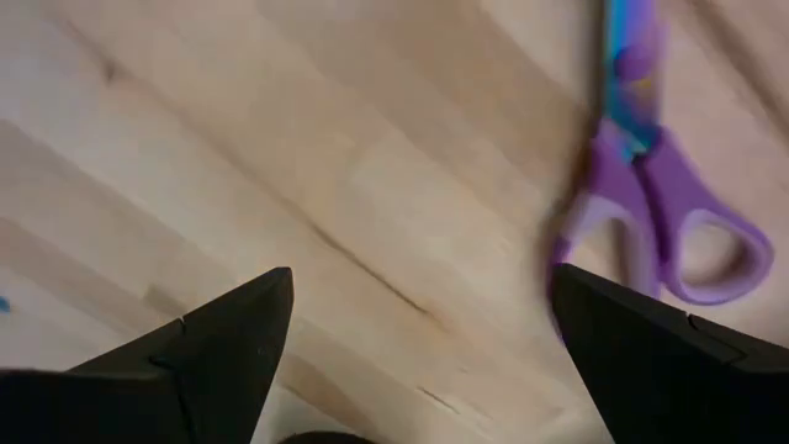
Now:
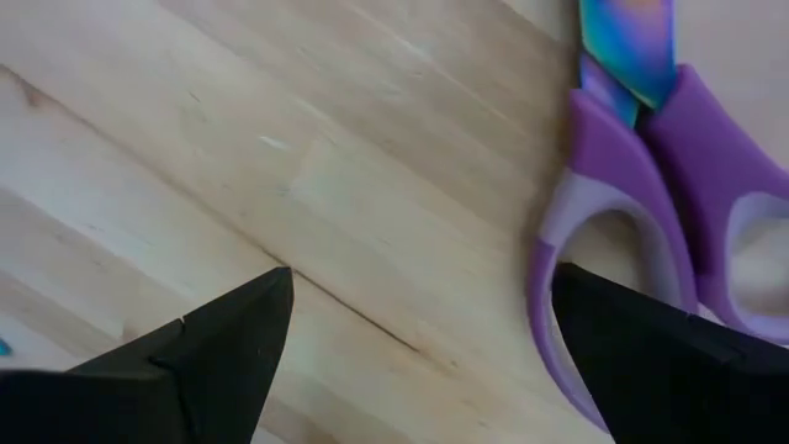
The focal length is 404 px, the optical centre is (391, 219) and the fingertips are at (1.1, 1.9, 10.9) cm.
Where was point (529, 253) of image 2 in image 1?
[546, 247]
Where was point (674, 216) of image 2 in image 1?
[651, 222]
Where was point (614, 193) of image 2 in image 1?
[616, 208]
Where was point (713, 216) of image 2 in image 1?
[673, 222]
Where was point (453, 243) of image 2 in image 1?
[474, 232]
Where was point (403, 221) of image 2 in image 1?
[436, 211]
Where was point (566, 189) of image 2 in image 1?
[582, 204]
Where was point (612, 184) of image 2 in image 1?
[615, 202]
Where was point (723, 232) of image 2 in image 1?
[678, 233]
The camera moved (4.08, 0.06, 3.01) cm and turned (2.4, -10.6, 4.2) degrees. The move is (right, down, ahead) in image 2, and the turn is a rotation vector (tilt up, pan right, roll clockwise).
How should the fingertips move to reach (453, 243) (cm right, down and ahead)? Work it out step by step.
In image 1: (474, 232)
Lens distortion: small
With the camera's turn undone = (474, 232) rotated by (-2.4, 10.6, -4.2) degrees = (558, 241)
Parallax in x = 558 - 453 = 105 px
Pixels from centre = 558 - 391 = 167 px
Depth = (focal length × move right - pixels from centre × move ahead) / parallax = (404 × 4.08 - 167 × 3.01) / 105 = (1648.32 - 502.67) / 105 = 1145.65 / 105 = 10.9 cm
Right of the camera = (x - centre x) × depth / focal length = (453 - 391) × 10.9 / 404 = 1.7 cm
Down from the camera = (y - centre y) × depth / focal length = (243 - 219) × 10.9 / 404 = 0.6 cm
From the fingertips = (right, down, depth) - fingertips = (1.7, 0.6, 10.9) - (1.1, 1.9, 10.9) = (0.6, -1.3, 0.0) cm
Between the fingers? maybe
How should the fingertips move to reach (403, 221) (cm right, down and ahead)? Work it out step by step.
In image 1: (436, 211)
Lens distortion: small
With the camera's turn undone = (436, 211) rotated by (-2.4, 10.6, -4.2) degrees = (514, 222)
Parallax in x = 514 - 403 = 111 px
Pixels from centre = 514 - 391 = 123 px
Depth = (focal length × move right - pixels from centre × move ahead) / parallax = (404 × 4.08 - 123 × 3.01) / 111 = (1648.32 - 370.23) / 111 = 1278.09 / 111 = 11.5 cm
Right of the camera = (x - centre x) × depth / focal length = (403 - 391) × 11.5 / 404 = 0.3 cm
Down from the camera = (y - centre y) × depth / focal length = (221 - 219) × 11.5 / 404 = 0.1 cm
From the fingertips = (right, down, depth) - fingertips = (0.3, 0.1, 11.5) - (1.1, 1.9, 10.9) = (-0.8, -1.8, 0.6) cm
Between the fingers? maybe
